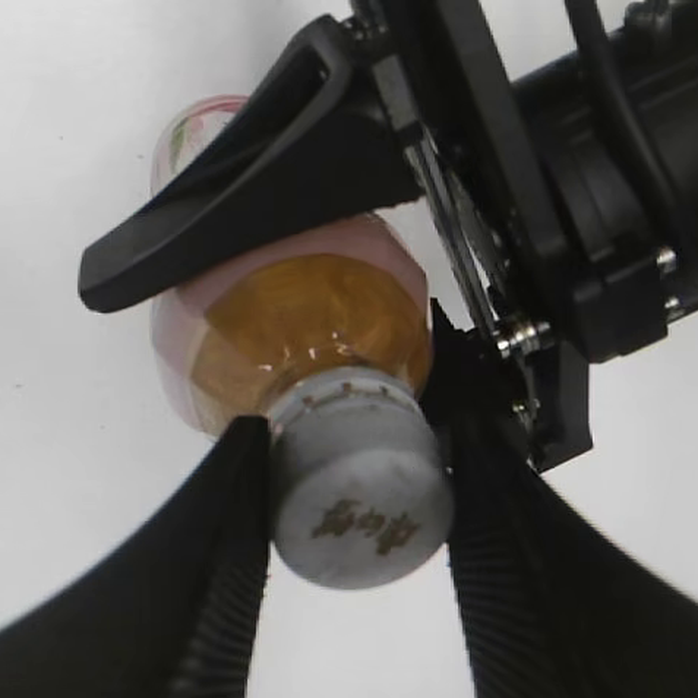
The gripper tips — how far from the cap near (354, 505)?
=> 1.0 inches.
